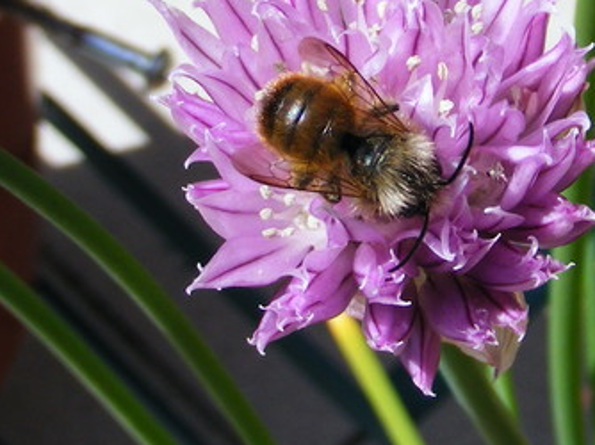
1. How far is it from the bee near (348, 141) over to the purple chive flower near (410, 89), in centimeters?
0.9 cm.
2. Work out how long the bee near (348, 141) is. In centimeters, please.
1.5 cm.
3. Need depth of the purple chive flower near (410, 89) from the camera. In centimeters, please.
19.8 cm.
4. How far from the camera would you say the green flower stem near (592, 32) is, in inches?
8.1 in.
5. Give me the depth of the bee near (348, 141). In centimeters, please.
19.2 cm.
